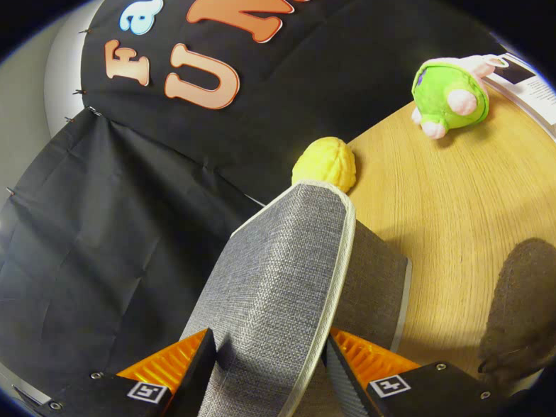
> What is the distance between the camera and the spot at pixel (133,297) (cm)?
74.6 cm
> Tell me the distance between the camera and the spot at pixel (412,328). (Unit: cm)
17.9 cm
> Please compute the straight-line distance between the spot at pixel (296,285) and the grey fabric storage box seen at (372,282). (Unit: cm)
9.5 cm
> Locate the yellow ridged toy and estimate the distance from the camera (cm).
(325,163), 44.5 cm
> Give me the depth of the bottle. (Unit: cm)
no bottle visible
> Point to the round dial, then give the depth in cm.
not in view
